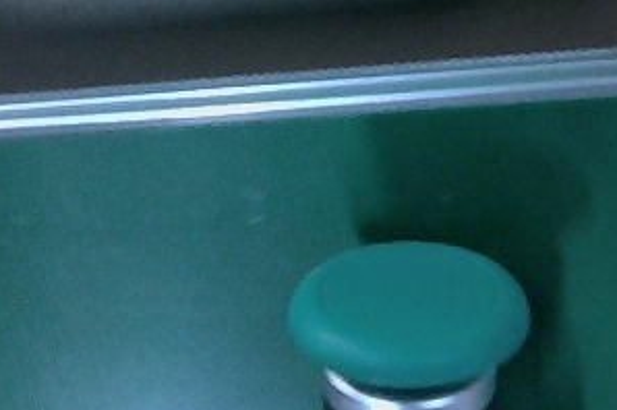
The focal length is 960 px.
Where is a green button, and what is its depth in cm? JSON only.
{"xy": [406, 315], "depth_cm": 15.8}
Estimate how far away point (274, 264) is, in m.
0.177
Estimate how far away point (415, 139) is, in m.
0.166
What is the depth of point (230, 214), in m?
0.175
